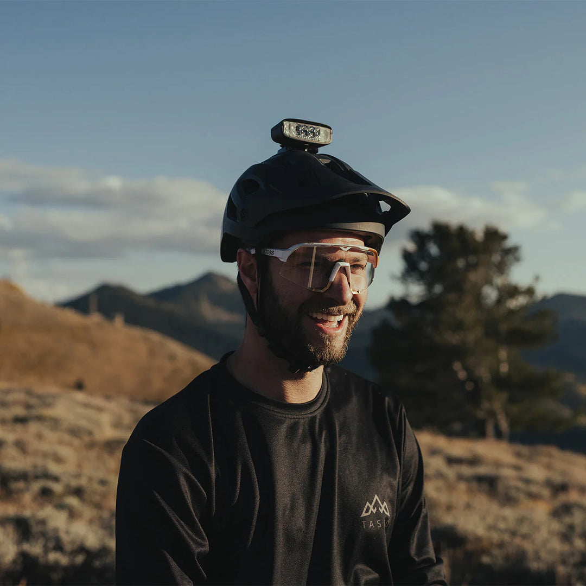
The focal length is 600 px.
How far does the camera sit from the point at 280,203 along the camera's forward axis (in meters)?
2.75

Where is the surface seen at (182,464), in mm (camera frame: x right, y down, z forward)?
(-428, 661, 2322)

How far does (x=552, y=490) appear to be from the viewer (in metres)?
13.1

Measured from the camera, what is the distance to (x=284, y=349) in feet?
8.83

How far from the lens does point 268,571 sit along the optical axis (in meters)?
2.40

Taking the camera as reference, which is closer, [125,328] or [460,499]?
[460,499]

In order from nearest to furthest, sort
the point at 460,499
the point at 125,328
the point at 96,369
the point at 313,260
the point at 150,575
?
the point at 150,575 < the point at 313,260 < the point at 460,499 < the point at 96,369 < the point at 125,328

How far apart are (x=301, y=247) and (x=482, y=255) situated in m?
27.0

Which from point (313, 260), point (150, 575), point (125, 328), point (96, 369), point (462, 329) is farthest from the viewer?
point (125, 328)

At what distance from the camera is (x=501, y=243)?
2894cm

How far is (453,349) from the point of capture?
2686 centimetres

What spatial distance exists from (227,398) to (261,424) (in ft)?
0.62

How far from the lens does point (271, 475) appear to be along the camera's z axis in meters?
2.48

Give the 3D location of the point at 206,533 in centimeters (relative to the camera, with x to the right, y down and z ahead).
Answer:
(-35, 97, 242)

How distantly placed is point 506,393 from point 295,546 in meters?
27.0

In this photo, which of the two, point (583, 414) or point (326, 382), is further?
point (583, 414)

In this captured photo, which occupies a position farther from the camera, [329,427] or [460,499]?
[460,499]

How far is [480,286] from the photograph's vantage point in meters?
28.3

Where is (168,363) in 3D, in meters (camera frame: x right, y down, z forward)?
(-9.75, 5.50, 47.12)

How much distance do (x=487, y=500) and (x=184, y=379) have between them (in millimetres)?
35372

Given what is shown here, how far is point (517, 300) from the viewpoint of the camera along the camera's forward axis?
28.5 metres

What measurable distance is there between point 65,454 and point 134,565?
30.8 feet

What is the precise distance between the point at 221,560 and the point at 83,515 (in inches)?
237
